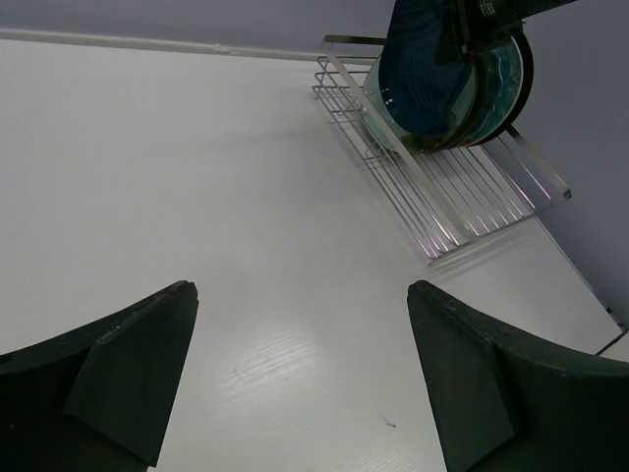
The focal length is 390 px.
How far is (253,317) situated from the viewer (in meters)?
0.425

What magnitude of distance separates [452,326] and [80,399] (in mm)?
87

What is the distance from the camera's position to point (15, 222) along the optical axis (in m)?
0.377

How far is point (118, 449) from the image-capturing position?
9.0 cm

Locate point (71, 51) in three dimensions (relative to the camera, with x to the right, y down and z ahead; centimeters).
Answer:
(-33.9, -26.2, 52.4)

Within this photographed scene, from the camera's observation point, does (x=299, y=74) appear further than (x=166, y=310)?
Yes

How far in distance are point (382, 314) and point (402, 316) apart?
1.17 inches

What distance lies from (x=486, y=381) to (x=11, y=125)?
54.1cm

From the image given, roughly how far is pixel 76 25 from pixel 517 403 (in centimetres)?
69.7

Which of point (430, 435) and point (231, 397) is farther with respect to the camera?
point (430, 435)

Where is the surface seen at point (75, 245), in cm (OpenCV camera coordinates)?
(-24.7, 0.4, 38.9)

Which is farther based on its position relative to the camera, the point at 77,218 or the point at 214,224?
the point at 214,224

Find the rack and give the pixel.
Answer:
[442, 197]

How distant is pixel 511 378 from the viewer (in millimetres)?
71

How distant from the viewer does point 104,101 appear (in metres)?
0.500

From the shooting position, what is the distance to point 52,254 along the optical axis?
1.234 ft

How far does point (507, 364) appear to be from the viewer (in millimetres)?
73

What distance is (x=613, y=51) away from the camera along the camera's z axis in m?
0.664
